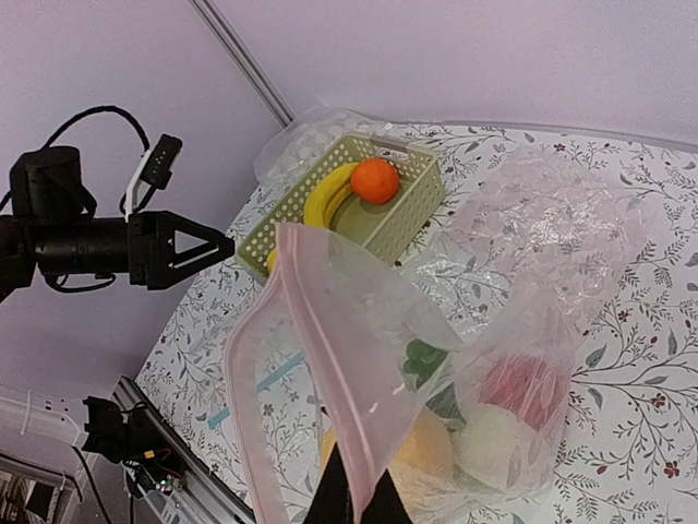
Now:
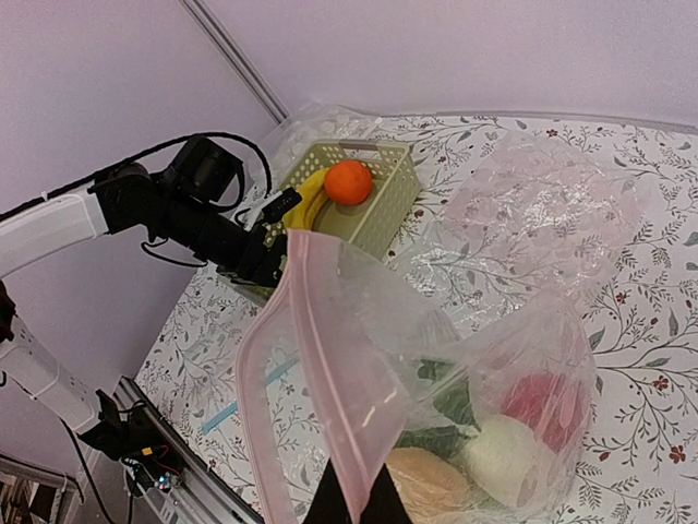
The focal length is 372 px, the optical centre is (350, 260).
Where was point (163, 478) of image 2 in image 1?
[164, 481]
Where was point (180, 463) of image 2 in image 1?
[182, 466]
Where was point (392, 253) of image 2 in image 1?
[398, 263]
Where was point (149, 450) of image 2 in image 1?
[151, 453]
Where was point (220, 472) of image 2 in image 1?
[223, 476]
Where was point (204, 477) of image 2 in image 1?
[206, 480]
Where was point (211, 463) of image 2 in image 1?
[213, 467]
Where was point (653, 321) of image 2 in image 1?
[653, 340]
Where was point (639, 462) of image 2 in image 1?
[635, 476]
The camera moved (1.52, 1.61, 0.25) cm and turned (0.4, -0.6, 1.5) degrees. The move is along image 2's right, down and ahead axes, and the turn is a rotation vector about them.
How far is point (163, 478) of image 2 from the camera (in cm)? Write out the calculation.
In image 1: (164, 481)
Lens distortion: too large to triangulate
Depth by eye ≈ 46.0 cm
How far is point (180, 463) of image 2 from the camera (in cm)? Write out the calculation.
In image 1: (182, 466)
Lens distortion: too large to triangulate
Depth by eye ≈ 48.5 cm
